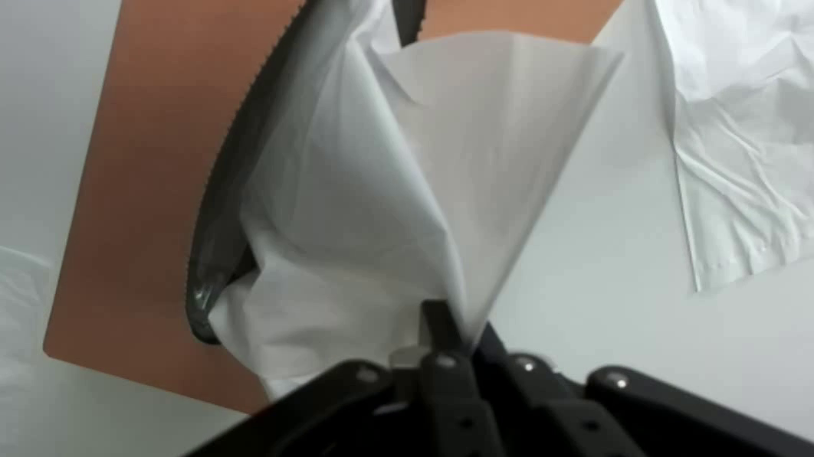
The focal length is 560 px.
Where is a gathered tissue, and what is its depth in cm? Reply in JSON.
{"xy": [422, 136], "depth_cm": 14.5}
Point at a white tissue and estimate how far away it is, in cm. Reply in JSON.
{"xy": [753, 47], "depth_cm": 27.2}
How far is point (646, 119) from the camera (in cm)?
29.7
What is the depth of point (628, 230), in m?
0.34
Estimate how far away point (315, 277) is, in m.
0.18
